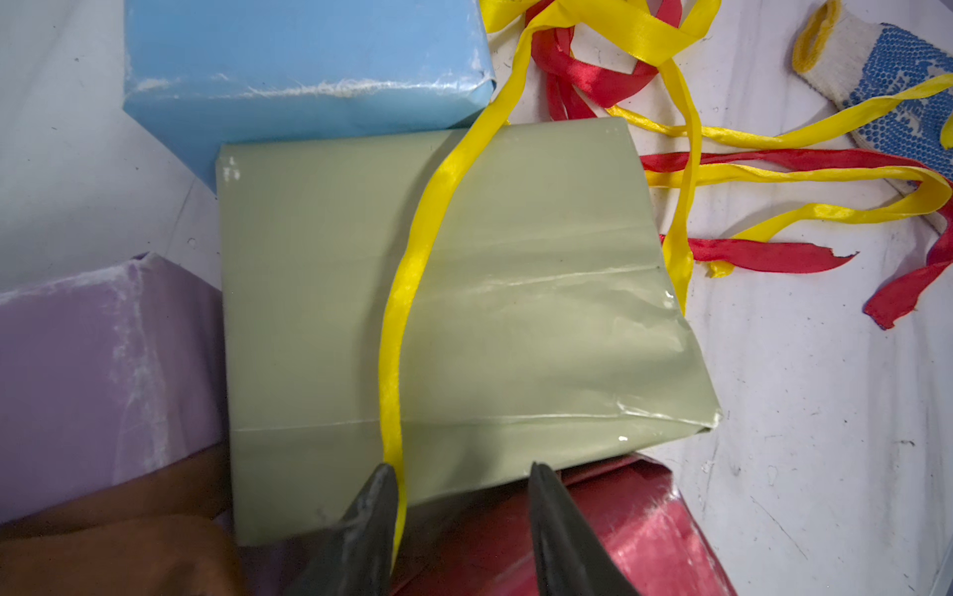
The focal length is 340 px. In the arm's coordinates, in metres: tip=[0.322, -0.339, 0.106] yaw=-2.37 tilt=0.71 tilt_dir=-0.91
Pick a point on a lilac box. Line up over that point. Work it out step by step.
Lilac box: at (110, 338)
Where the gripper would land: (464, 466)
Gap right in the image ≈ -0.105 m
Gap up in the image ≈ 0.038 m
Image right, in the arm's axes = (cos(yaw), sin(yaw)) = (cos(-2.37), sin(-2.37)) = (-0.717, -0.697)
Image up, in the arm's axes = (-sin(yaw), cos(yaw)) = (0.697, -0.717)
Move = gap right × image right + gap up × image up = -0.105 × (-0.717, -0.697) + 0.038 × (0.697, -0.717) = (0.102, 0.046) m
Target = tip + move = (0.322, -0.339) + (0.102, 0.046) = (0.424, -0.293) m
Length of the move = √(0.102² + 0.046²) = 0.112 m
Already lined up (within 0.02 m)? 0.112 ≥ 0.02, so no
